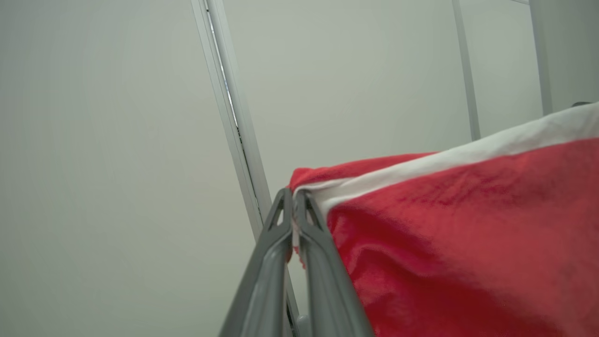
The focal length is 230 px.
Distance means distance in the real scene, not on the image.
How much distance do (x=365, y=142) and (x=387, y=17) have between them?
14.78 inches

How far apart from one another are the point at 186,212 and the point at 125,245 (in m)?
0.136

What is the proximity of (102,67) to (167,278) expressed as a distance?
1.540 ft

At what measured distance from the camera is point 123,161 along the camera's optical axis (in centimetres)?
47.1

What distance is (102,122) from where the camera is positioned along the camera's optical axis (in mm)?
453

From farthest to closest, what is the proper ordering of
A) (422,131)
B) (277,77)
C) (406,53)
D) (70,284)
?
(422,131) → (406,53) → (277,77) → (70,284)

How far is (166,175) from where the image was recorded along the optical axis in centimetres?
51.0

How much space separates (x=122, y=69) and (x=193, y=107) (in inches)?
6.09

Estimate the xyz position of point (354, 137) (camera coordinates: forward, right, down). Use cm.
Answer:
(71.2, 17.2, -13.1)

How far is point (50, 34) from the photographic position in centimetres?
40.6

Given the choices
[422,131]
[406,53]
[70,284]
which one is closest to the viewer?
[70,284]

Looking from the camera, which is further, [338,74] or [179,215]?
[338,74]

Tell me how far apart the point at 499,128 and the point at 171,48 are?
1091 mm

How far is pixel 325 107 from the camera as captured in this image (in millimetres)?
677

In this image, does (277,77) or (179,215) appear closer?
(179,215)

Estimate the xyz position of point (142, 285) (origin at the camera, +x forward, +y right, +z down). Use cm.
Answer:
(49.1, -34.2, 23.1)

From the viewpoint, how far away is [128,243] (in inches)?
18.82

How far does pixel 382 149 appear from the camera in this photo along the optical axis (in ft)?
2.412

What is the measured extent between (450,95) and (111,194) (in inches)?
39.66

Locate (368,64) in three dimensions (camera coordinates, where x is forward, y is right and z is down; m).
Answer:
(0.683, 0.207, -0.345)

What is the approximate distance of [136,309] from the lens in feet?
1.593

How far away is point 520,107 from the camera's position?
2.775 ft

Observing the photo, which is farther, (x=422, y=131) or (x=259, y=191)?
(x=422, y=131)
